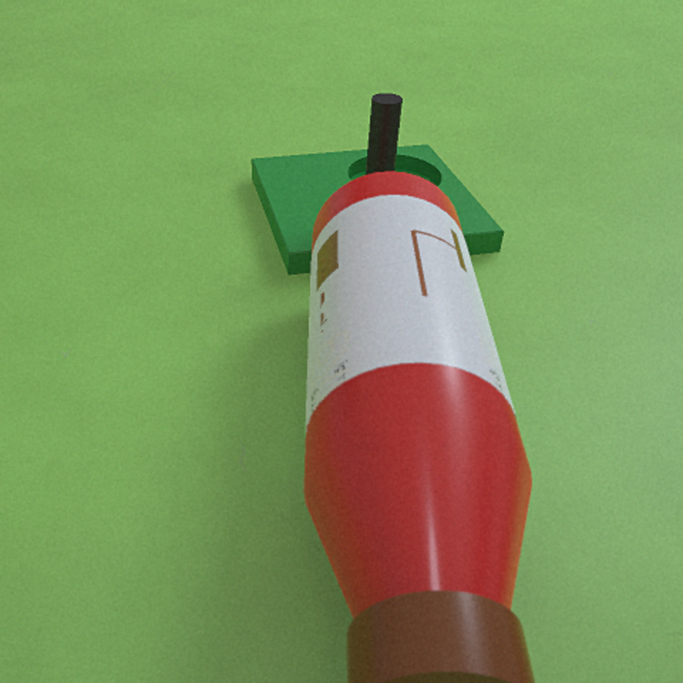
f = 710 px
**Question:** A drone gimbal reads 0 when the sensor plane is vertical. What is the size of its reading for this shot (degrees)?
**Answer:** 39

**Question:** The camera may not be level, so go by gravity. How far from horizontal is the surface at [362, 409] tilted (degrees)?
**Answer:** 33

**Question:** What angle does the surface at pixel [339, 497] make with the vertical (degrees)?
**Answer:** 30

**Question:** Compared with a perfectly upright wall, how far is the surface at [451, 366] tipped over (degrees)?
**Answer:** 76

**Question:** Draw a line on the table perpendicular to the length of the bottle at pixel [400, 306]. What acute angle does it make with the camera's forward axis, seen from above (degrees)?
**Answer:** 89

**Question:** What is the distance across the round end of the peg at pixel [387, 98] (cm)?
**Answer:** 1.0

